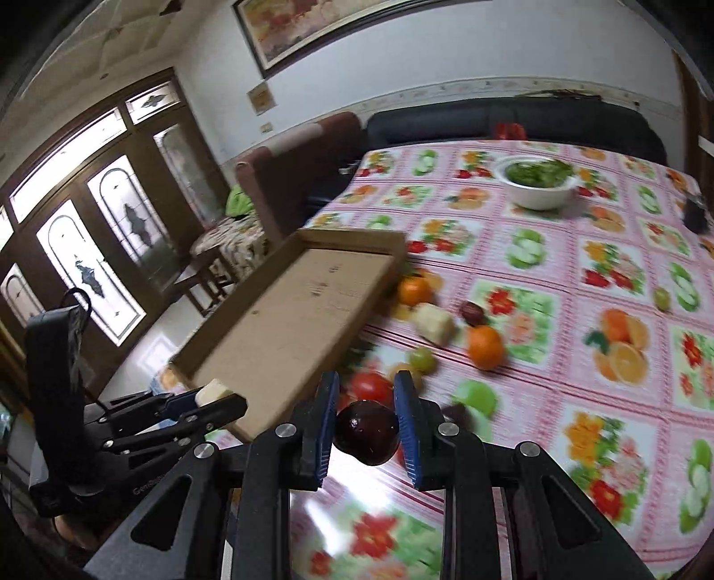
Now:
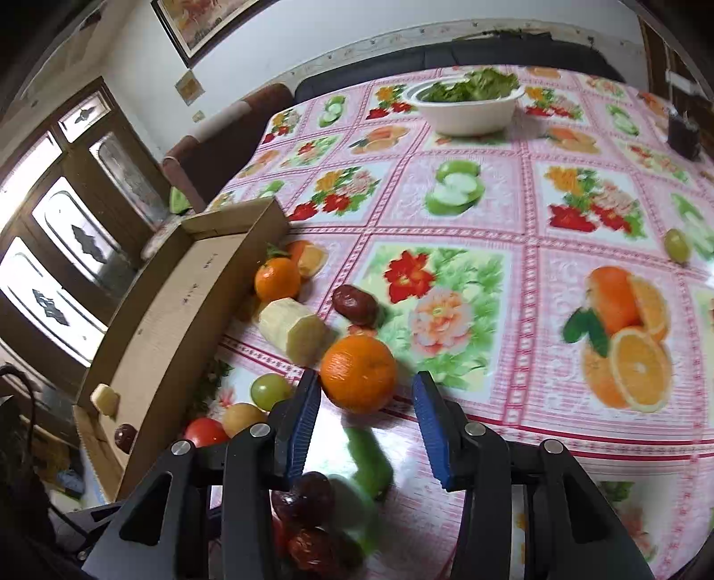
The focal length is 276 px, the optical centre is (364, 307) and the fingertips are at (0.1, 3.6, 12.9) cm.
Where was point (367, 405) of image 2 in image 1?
[489, 361]
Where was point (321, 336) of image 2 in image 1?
[451, 329]
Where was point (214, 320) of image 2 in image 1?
[366, 311]
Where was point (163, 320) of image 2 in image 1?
[288, 305]
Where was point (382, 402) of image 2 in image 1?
[493, 365]
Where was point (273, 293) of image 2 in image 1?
[416, 300]
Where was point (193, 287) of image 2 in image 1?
[321, 285]
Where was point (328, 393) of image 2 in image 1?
[470, 354]
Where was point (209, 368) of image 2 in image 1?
[353, 345]
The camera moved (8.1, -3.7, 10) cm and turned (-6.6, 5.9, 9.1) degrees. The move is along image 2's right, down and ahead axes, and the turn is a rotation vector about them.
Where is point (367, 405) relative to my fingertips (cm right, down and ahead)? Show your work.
Match in image 1: (489, 361)
Lens distortion: small
Without the rotation = (489, 361) rotated by (6.6, -5.9, -9.1) degrees = (459, 310)
Shift in y = 310 - 405 = -95 px
Pixels from centre = 310 - 307 = 3 px
Depth = (focal length * move down - pixels from centre * move ahead) / shift = (276 * (-3.7) - 3 * 10) / (-95) = (-1021.2 - 30) / (-95) = -1051.2 / (-95) = 11.1 cm
Right of the camera: about 0.1 cm
Down from the camera: about 4.2 cm
From the fingertips = (right, down, depth) - fingertips = (0.1, 4.2, 11.1) - (0.1, 3.6, 12.9) = (0.0, 0.6, -1.8) cm
Is that point where the fingertips would close? yes
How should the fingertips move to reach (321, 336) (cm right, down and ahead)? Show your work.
Match in image 1: (451, 329)
Lens distortion: small
Without the rotation = (451, 329) rotated by (6.6, -5.9, -9.1) degrees = (421, 286)
Shift in x = 421 - 321 = 100 px
Pixels from centre = 421 - 364 = 57 px
Depth = (focal length * move right - pixels from centre * move ahead) / shift = (276 * 8.1 - 57 * 10) / 100 = (2235.6 - 570) / 100 = 1665.6 / 100 = 16.7 cm
Right of the camera = (x - centre x) * depth / focal length = (321 - 364) * 16.7 / 276 = -2.6 cm
Down from the camera = (y - centre y) * depth / focal length = (336 - 307) * 16.7 / 276 = 1.8 cm
From the fingertips = (right, down, depth) - fingertips = (-2.6, 1.8, 16.7) - (0.1, 3.6, 12.9) = (-2.7, -1.8, 3.8) cm
Is that point where the fingertips would close? no
